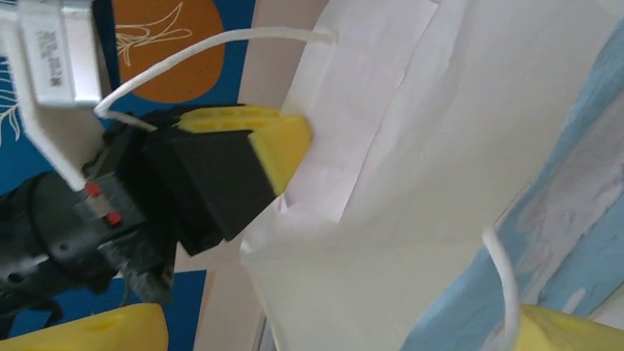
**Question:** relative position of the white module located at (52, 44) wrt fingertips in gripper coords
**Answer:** Looks like 10.6 centimeters to the left, 4.9 centimeters up and 8.8 centimeters forward.

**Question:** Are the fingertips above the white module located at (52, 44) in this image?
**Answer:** No.

